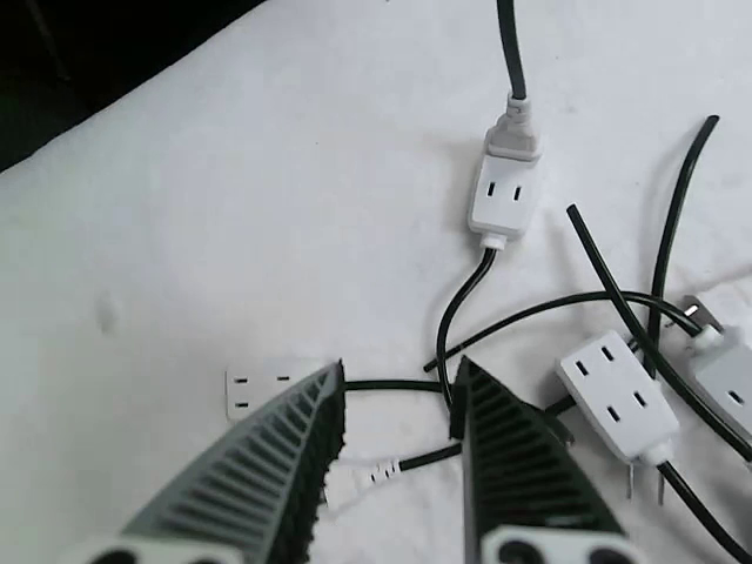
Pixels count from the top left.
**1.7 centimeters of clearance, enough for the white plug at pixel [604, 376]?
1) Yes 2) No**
2)

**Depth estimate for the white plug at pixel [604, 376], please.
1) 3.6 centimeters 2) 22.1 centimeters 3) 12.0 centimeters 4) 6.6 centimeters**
2)

